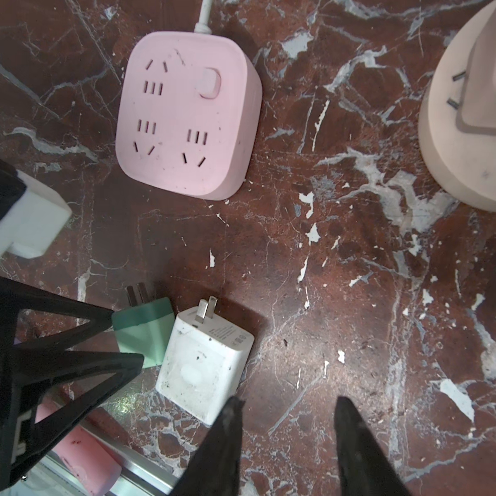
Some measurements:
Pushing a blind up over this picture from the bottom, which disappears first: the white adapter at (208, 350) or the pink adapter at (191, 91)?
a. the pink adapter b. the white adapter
b.

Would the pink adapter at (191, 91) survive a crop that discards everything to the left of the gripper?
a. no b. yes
a.

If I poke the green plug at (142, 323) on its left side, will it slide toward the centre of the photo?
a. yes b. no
a.

